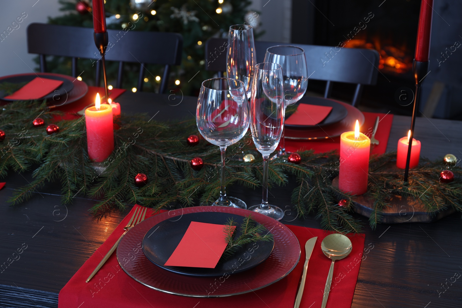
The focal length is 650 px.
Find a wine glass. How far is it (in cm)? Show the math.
Location: (268, 122)
Edge pixels: (266, 215), (268, 63)
Span in the image = √((268 - 266)² + (215 - 63)²) = 152 px
True span ≈ 25.0 cm
Distance = focal length × true span / span in the image = 650 × 25.0 / 152 = 106.9 cm
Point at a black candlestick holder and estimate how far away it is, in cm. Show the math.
Location: (419, 78)
Edge pixels: (405, 181), (421, 62)
Span in the image = √((421 - 405)² + (181 - 62)²) = 120 px
True span ≈ 20.4 cm
Distance = focal length × true span / span in the image = 650 × 20.4 / 120 = 110.5 cm
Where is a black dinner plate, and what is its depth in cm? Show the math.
Location: (178, 228)
Edge pixels: (143, 238), (270, 252)
Span in the image = √((270 - 143)² + (252 - 238)²) = 128 px
True span ≈ 19.3 cm
Distance = focal length × true span / span in the image = 650 × 19.3 / 128 = 98.0 cm
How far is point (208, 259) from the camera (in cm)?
94.8
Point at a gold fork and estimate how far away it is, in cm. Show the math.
Location: (129, 225)
Edge pixels: (87, 281), (144, 207)
Span in the image = √((144 - 87)² + (281 - 207)²) = 93 px
True span ≈ 15.9 cm
Distance = focal length × true span / span in the image = 650 × 15.9 / 93 = 111.1 cm
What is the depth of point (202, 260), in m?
0.947
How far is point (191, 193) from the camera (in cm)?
117.3
